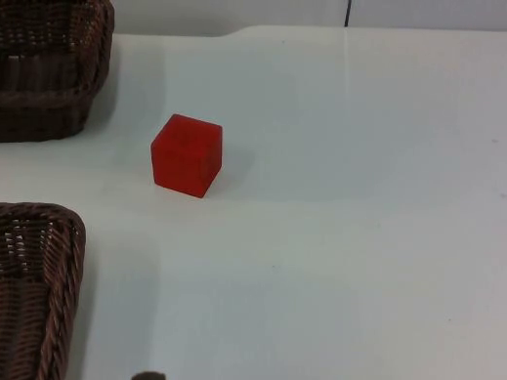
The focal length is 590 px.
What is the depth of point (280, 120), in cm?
60.8
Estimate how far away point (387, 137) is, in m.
0.585
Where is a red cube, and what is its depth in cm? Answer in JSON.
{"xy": [188, 153], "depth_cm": 51.0}
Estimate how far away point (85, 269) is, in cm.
49.2
